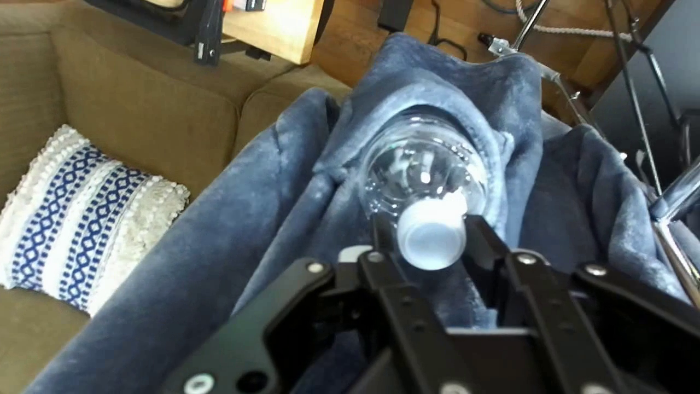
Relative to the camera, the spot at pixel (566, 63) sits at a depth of 103.3 cm.
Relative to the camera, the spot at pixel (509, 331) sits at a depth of 9.8 cm.
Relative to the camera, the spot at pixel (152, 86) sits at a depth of 93.2 cm.
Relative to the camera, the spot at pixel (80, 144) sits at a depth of 105.4 cm.
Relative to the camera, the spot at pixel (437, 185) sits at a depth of 18.2 cm.
